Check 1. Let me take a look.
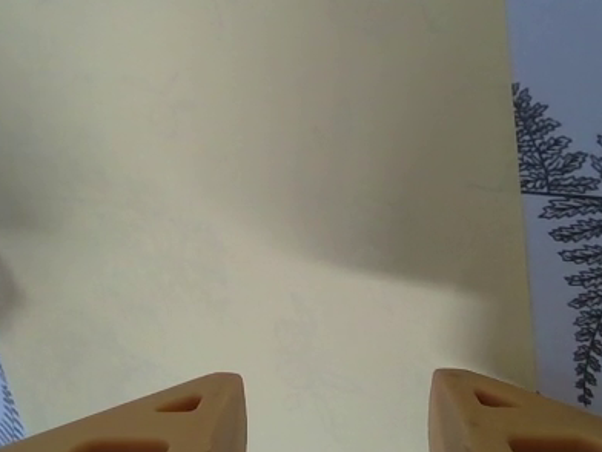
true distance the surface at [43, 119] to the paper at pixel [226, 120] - 0.064 m.
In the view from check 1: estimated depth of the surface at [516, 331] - 0.094 m.
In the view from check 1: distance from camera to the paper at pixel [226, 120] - 0.115 m.
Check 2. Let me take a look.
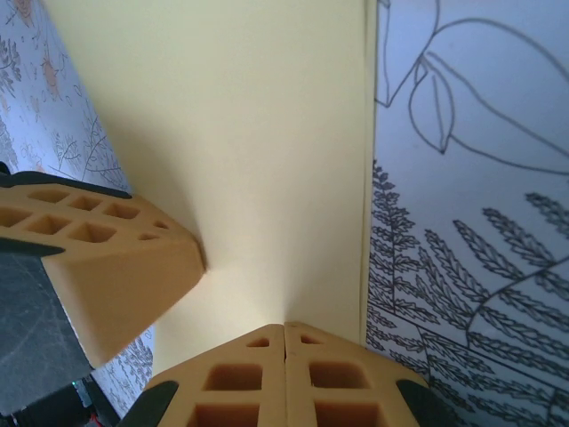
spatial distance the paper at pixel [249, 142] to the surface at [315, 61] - 0.025 m.
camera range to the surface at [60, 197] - 0.117 m.
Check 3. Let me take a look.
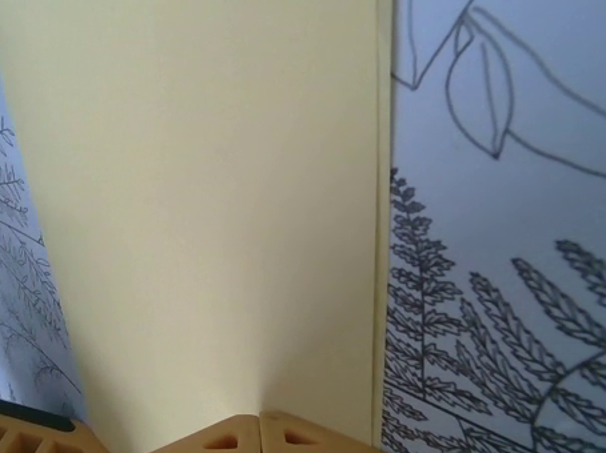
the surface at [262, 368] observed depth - 0.087 m.
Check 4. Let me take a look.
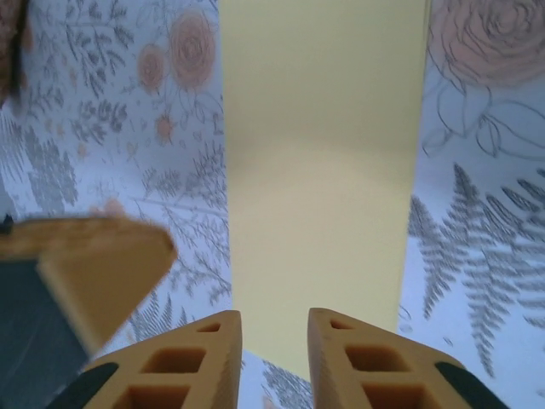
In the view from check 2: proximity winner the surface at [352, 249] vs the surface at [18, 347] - The surface at [352, 249].
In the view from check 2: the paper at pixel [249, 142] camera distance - 0.079 m.
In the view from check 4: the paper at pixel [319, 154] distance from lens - 0.148 m.
